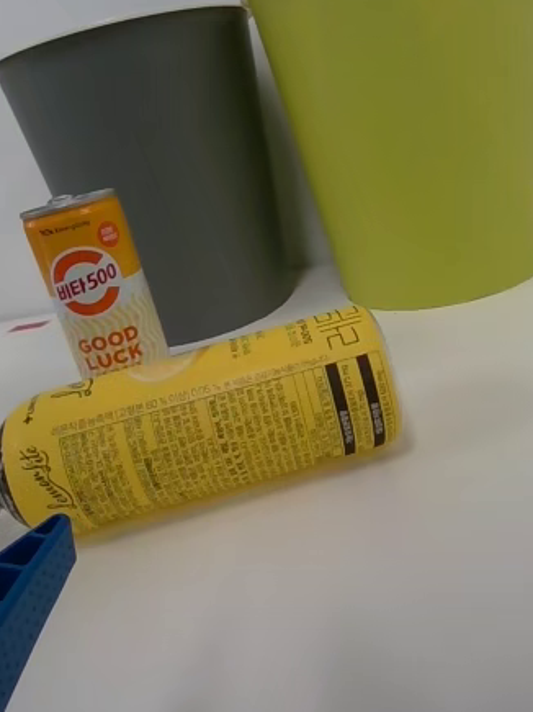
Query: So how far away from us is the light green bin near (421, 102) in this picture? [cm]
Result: I'd say 37.9 cm.
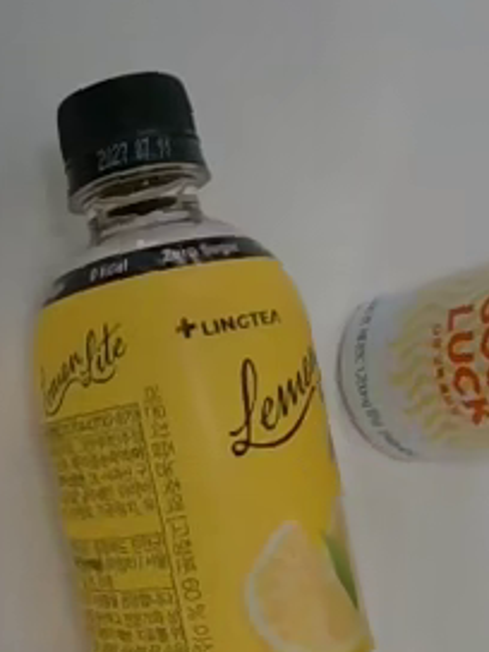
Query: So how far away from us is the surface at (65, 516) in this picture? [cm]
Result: I'd say 20.3 cm.
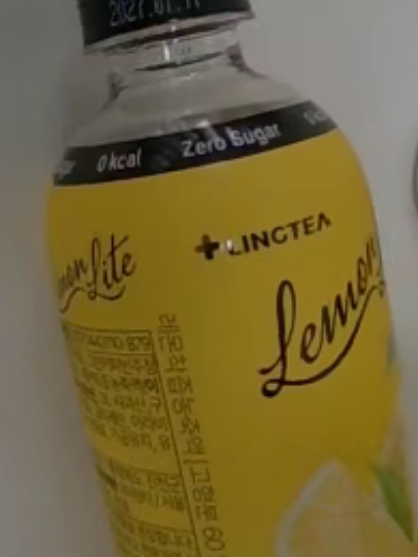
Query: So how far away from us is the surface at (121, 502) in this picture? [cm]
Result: I'd say 15.9 cm.
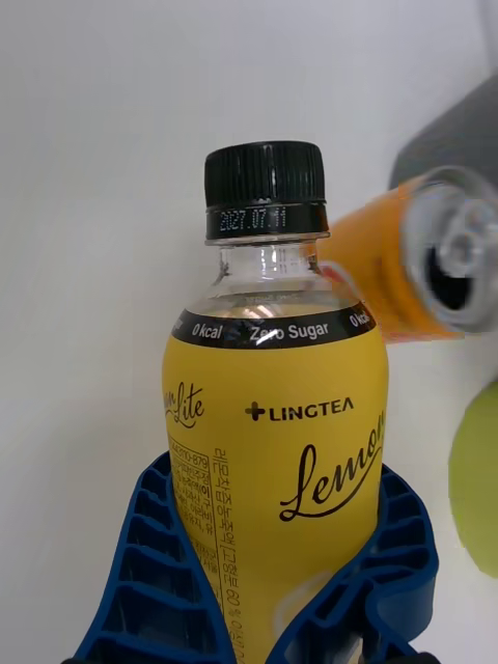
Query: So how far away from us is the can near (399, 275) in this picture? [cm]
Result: I'd say 11.6 cm.
